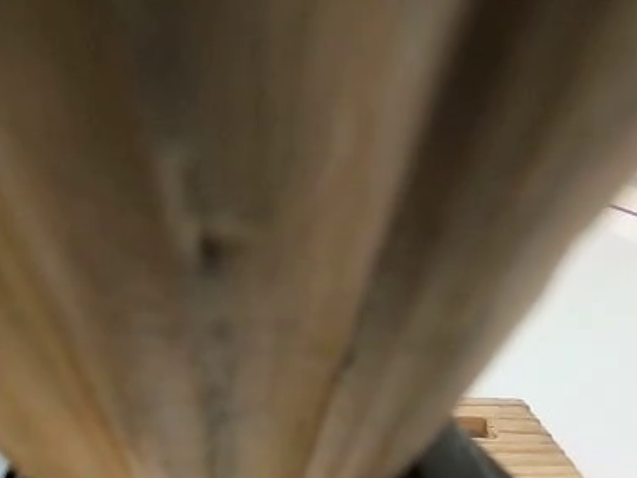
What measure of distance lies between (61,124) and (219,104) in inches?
0.43

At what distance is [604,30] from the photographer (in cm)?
4.0

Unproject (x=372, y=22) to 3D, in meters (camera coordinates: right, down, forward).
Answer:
(0.003, -0.013, 0.036)

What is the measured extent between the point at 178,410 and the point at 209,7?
0.115ft

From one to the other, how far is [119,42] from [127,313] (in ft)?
0.068

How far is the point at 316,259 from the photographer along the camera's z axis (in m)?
0.042

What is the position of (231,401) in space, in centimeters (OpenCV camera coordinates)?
(-0.8, 1.6, 4.8)

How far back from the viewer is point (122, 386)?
0.046m

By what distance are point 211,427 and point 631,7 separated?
1.85 inches

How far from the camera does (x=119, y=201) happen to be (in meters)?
0.037

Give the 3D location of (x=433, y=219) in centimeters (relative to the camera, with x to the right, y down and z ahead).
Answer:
(0.9, -0.1, 4.3)

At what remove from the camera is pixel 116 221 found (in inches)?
1.49

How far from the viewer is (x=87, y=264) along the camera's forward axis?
0.039 meters

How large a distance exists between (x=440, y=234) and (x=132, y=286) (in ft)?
0.084

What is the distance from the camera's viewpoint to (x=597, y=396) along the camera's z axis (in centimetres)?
37.1

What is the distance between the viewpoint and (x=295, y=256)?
0.042m

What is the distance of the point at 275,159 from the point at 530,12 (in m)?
0.019

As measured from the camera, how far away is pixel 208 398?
4.7cm
